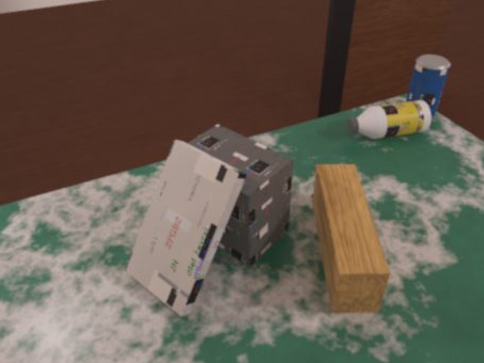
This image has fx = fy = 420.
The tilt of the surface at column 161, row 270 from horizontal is 53 degrees.
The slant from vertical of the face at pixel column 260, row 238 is 0 degrees.
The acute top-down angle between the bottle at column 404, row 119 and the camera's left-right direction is 12 degrees.
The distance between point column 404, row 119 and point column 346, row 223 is 0.35 meters.
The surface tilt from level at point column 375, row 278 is 88 degrees.
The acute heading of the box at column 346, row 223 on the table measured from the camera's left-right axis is 90 degrees.
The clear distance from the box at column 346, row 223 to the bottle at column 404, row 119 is 0.17 meters.
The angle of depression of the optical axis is 40 degrees.
